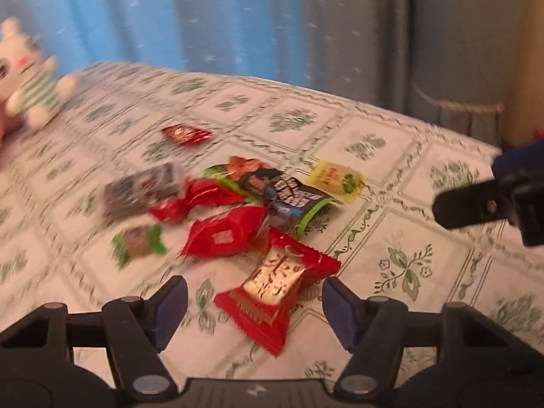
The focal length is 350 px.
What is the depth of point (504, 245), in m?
0.21
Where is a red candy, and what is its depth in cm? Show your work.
Position in the image: (226, 234)
Endpoints: (184, 246), (262, 223)
Span in the image = √((262 - 184)² + (246 - 223)²) = 81 px
True span ≈ 5.6 cm
Distance from the camera = focal length × true span / span in the image = 350 × 5.6 / 81 = 24.2 cm
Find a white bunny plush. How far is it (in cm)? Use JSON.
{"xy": [13, 73], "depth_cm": 40.9}
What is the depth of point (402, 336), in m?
0.08
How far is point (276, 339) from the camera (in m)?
0.19
